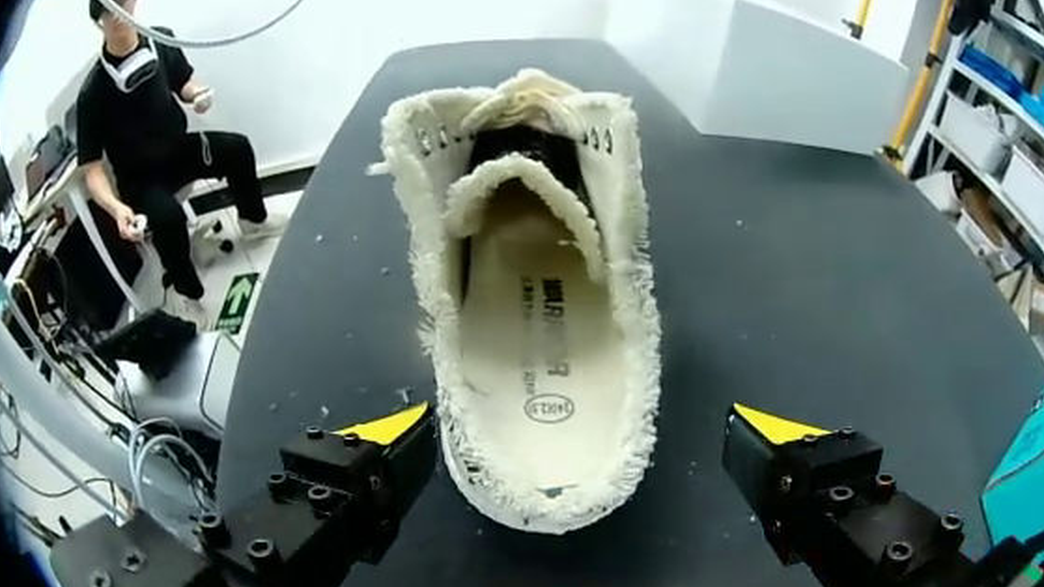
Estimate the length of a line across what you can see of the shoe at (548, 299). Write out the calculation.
Physical size ≈ 7.2 cm
Opposite edges: (429, 324), (650, 279)
Size in pixels = sqrt((650 - 429)^2 + (324 - 279)^2) = 226 px
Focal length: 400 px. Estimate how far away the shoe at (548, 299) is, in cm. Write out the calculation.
Distance = focal length * physical size / size in pixels = 400 * 7.2 / 226 = 12.7 cm
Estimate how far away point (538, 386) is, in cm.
14.0
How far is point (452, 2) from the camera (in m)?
1.158
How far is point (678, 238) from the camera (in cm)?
24.2
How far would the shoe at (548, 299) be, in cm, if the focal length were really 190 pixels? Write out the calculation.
Distance = focal length * physical size / size in pixels = 190 * 7.2 / 226 = 6.1 cm
